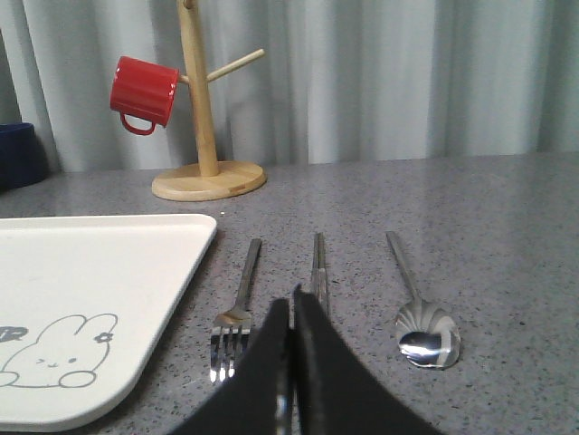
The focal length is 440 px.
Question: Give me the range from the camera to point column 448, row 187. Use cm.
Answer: 53.6

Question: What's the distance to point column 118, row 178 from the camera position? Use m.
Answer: 0.641

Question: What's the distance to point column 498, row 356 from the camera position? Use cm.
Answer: 25.4

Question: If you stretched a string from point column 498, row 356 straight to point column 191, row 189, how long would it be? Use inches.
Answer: 15.2

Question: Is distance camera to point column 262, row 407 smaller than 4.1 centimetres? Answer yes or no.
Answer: No

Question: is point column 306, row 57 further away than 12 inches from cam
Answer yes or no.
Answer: Yes

